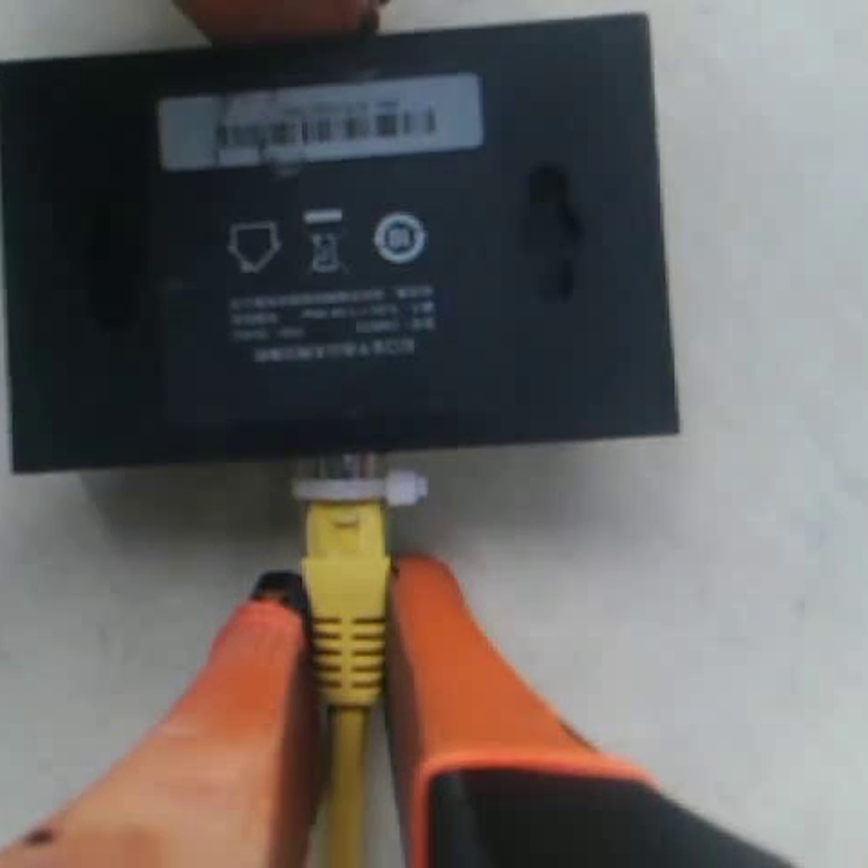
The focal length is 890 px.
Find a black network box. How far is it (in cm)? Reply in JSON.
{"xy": [375, 243], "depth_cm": 11.3}
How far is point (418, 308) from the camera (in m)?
0.113
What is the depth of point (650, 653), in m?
0.132
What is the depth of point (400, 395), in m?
0.112
